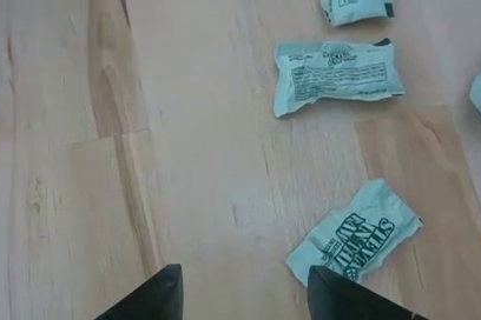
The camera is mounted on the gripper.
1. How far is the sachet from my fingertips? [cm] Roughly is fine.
Measured at the fingertips, my distance to the sachet is 7 cm.
